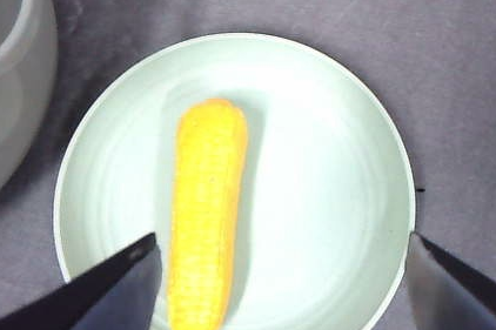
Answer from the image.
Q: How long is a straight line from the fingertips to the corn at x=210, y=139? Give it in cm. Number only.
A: 16.3
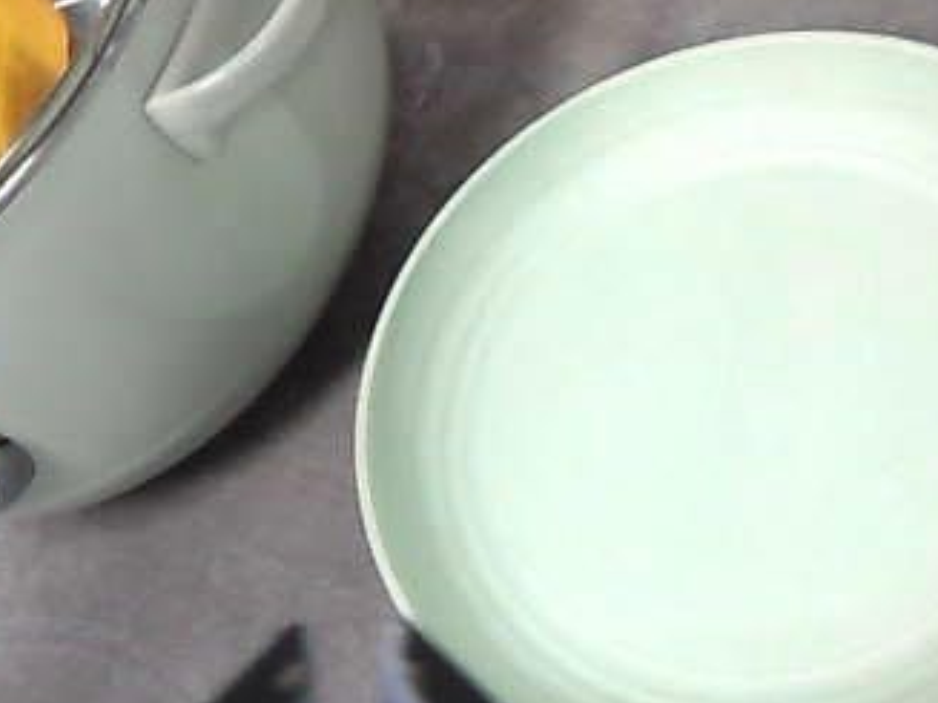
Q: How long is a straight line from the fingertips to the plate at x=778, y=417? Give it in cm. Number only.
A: 22.7
